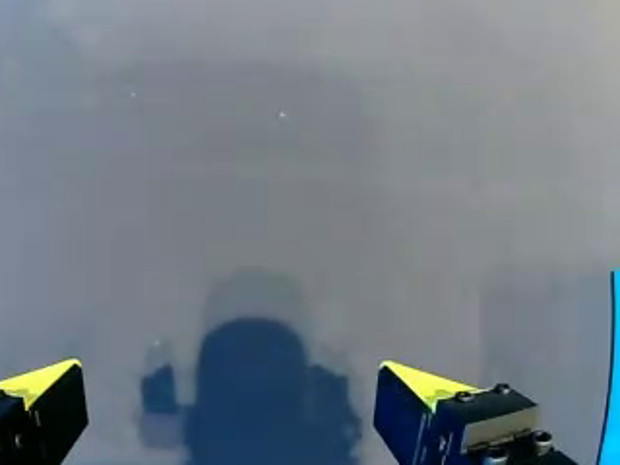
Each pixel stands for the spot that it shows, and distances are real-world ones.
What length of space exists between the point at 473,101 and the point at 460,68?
0.099 ft

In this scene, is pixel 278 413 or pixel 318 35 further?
pixel 318 35

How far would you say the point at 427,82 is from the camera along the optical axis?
290 millimetres

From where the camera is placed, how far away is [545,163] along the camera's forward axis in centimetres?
29.0

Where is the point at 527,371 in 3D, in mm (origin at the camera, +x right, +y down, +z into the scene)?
(164, 100, 258)

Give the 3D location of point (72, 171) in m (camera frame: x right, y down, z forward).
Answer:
(-0.163, -0.043, 0.246)

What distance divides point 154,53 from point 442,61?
8.90 inches

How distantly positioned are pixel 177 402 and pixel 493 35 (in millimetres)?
382

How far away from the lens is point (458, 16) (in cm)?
30.9

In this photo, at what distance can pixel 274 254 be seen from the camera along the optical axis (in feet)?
0.826

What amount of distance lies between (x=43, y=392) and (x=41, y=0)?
0.366m

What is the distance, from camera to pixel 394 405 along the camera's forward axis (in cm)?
11.3

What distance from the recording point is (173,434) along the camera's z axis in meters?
0.223

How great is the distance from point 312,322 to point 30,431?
0.191 meters

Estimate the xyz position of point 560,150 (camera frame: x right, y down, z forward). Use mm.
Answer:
(217, -66, 295)

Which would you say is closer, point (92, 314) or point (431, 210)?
point (92, 314)

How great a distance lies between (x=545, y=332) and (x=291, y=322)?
19.3 centimetres

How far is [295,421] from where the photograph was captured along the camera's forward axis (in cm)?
23.4

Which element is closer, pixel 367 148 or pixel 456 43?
pixel 367 148

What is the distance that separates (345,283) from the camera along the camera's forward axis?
0.833 feet

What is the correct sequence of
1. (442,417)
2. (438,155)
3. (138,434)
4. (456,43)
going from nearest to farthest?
(442,417)
(138,434)
(438,155)
(456,43)

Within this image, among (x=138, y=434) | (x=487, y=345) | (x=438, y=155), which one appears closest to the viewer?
(x=138, y=434)

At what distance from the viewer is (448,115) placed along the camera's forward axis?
286 mm
